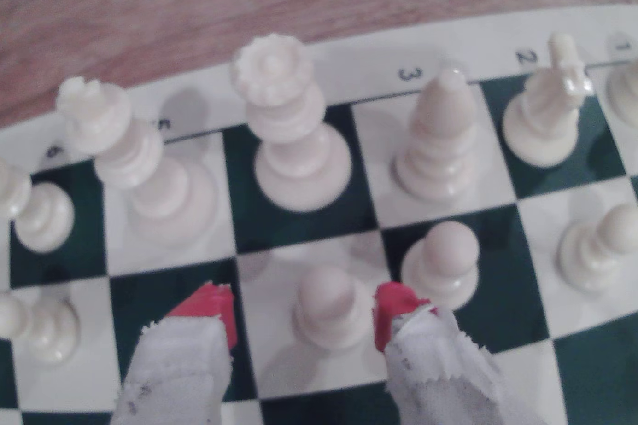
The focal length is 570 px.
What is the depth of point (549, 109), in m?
0.12
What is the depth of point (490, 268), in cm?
13.5
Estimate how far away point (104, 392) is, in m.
0.13
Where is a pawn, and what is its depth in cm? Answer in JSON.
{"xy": [441, 270], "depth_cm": 11.2}
